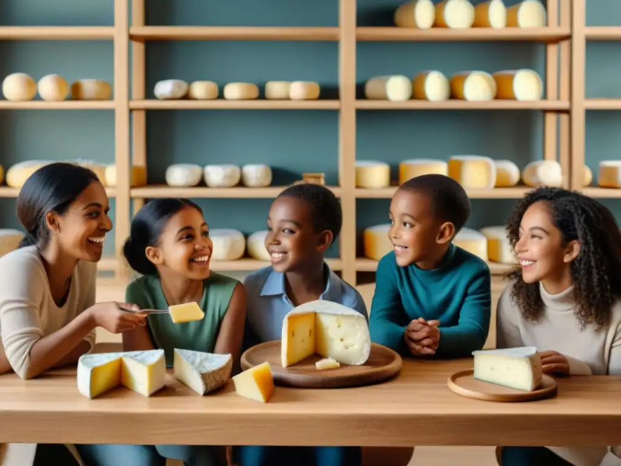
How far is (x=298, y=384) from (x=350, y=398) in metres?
0.11

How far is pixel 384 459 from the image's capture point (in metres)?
1.62

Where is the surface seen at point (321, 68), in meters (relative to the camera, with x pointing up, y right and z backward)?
(0.84, 0.05, -3.83)

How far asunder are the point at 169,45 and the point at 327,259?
1350 mm

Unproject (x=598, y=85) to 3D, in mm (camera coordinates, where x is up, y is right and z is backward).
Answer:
(761, 1485, -3875)

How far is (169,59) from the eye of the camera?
384 cm

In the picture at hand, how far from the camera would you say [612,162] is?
3.62 meters

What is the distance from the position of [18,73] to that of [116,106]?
64 centimetres

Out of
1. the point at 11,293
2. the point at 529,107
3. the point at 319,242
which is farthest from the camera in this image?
the point at 529,107

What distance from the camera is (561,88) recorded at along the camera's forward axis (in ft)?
12.1

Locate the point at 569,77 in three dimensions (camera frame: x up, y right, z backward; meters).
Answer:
(0.74, 1.24, -3.60)

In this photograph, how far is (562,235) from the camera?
1.47 m

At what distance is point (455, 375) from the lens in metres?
1.33

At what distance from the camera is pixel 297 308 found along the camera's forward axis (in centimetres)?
140

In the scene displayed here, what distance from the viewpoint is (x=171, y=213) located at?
5.08 ft

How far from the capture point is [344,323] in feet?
4.58

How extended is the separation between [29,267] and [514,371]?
0.91 meters

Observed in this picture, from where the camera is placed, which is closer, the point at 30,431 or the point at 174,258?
the point at 30,431

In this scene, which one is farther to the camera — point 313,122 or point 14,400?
point 313,122

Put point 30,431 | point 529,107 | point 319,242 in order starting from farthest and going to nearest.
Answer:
point 529,107 → point 319,242 → point 30,431

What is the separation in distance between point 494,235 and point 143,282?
239 centimetres

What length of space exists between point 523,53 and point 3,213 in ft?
9.23
